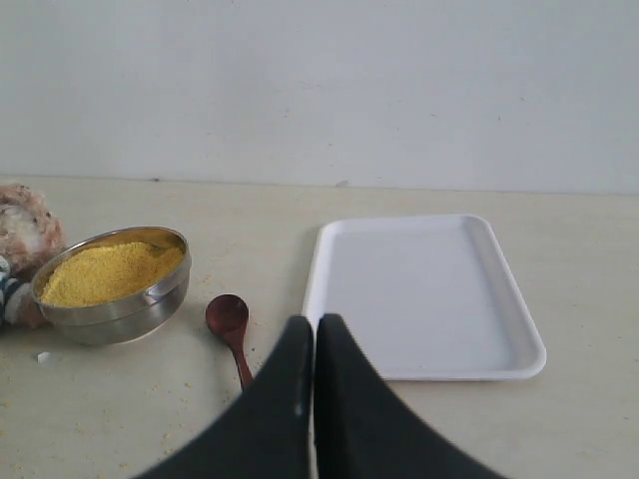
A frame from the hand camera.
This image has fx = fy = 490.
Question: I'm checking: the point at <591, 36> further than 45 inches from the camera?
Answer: No.

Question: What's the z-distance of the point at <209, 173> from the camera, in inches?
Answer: 30.7 inches.

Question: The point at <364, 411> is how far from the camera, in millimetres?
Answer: 76 millimetres.

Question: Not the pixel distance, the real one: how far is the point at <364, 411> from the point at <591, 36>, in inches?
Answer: 23.3 inches.

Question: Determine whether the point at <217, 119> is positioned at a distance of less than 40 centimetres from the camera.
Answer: No.

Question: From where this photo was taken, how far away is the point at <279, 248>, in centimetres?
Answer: 58.2 centimetres.

